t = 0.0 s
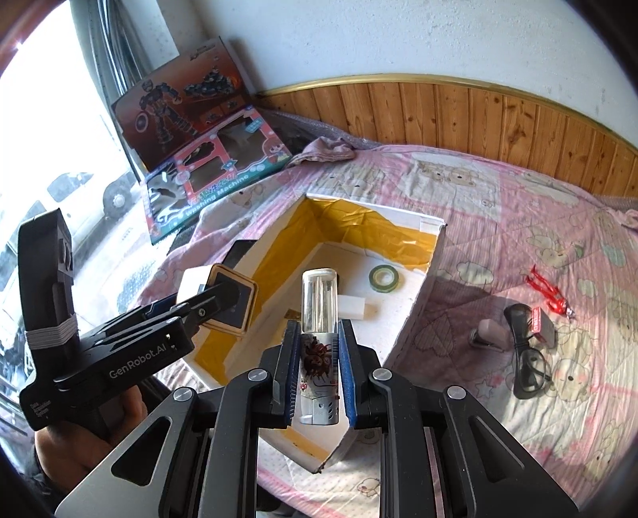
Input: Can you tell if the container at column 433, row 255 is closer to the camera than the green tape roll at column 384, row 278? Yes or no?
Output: Yes
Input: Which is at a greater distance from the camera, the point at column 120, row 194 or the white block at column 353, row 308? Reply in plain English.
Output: The point at column 120, row 194 lies farther out.
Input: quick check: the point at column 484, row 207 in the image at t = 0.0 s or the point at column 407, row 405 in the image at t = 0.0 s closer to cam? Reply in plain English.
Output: The point at column 407, row 405 in the image at t = 0.0 s, by the look of it.
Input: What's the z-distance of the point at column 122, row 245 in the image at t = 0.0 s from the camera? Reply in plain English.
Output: It's about 2.973 meters away.
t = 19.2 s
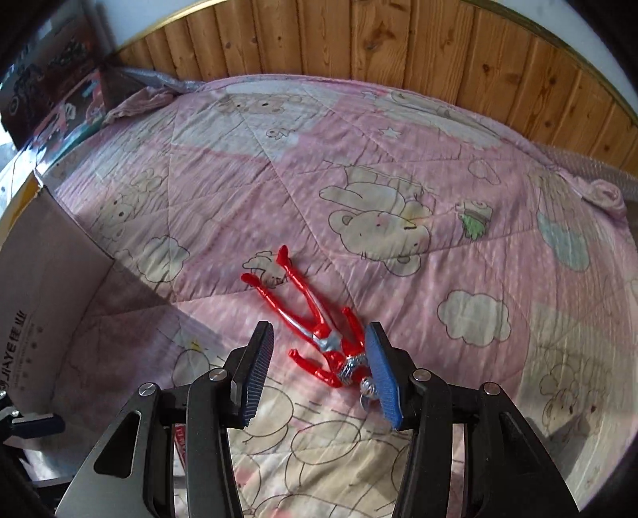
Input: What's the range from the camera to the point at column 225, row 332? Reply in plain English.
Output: Around 0.158 meters.
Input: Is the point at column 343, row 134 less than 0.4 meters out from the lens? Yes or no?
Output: Yes
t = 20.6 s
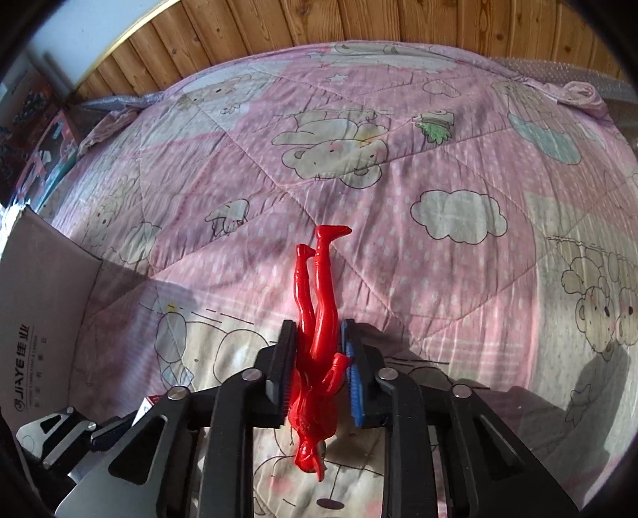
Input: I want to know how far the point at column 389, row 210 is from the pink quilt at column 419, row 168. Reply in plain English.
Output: Estimated: 0.047 meters.
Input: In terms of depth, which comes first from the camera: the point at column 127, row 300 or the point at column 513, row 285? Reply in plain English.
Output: That would be the point at column 513, row 285.
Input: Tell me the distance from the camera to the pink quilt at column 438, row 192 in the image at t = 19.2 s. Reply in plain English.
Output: It's about 0.214 meters away.
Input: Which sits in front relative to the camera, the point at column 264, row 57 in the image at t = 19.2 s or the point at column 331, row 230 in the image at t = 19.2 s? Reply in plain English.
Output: Should be the point at column 331, row 230 in the image at t = 19.2 s.
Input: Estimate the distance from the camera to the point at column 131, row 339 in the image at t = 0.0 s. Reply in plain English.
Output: 0.093 meters from the camera.
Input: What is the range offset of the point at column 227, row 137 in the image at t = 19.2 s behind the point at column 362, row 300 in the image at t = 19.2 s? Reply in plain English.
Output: By about 0.120 meters.
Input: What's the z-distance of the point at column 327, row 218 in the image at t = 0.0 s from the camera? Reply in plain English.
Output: The point at column 327, row 218 in the image at t = 0.0 s sits about 0.406 meters away.
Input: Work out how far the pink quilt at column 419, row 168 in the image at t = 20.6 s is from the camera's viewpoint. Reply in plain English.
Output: I'd say 0.158 meters.
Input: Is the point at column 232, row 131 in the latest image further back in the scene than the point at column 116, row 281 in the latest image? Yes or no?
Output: Yes
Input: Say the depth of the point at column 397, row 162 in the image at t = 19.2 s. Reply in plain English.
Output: Close to 0.238 meters.
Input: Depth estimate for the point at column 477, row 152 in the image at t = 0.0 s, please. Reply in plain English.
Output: The camera is 0.511 meters from the point at column 477, row 152 in the image at t = 0.0 s.
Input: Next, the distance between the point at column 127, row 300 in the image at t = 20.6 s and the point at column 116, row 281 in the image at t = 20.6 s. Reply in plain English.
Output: They're about 0.035 meters apart.
